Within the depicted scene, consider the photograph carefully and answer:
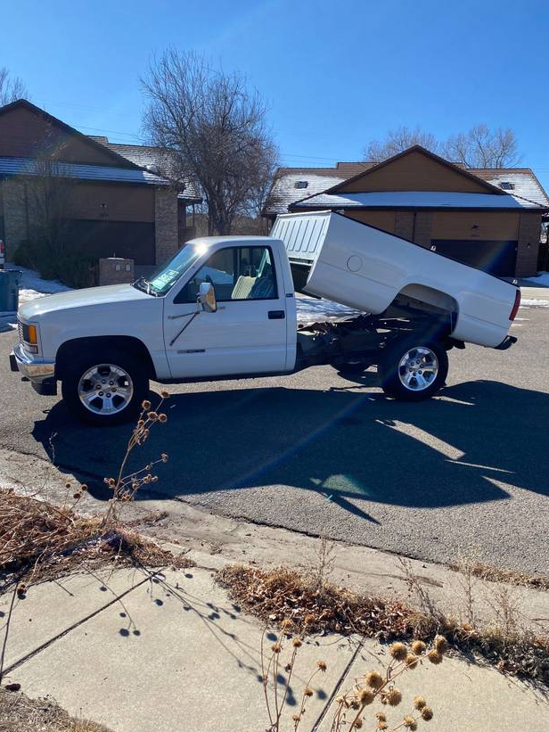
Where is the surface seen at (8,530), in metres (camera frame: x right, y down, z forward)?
(-1.69, 1.04, 4.17)

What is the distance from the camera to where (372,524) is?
4810 mm

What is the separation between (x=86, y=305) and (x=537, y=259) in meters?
34.8

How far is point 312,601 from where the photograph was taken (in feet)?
11.9

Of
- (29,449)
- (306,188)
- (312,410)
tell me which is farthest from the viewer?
(306,188)

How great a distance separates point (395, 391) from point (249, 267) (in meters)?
2.45

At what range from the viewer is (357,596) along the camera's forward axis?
145 inches

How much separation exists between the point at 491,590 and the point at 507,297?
5403 millimetres

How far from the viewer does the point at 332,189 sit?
3617cm

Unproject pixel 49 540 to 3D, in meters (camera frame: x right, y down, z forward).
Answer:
(-1.43, 1.11, 4.18)

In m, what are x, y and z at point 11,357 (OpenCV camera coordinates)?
(-2.82, -0.10, 7.08)

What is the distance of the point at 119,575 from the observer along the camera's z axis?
12.9ft

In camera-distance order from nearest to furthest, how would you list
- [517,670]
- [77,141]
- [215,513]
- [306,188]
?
[517,670], [215,513], [77,141], [306,188]

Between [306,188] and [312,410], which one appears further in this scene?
[306,188]

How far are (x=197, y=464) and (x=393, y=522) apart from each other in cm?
194

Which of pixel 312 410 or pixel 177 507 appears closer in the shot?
pixel 177 507

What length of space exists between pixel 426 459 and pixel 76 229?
2616cm

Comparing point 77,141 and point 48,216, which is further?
point 77,141

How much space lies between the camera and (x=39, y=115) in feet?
98.6

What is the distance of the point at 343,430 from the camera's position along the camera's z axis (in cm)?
698

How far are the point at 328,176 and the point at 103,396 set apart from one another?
35904 mm

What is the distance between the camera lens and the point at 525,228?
35.5m

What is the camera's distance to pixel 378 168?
118 ft
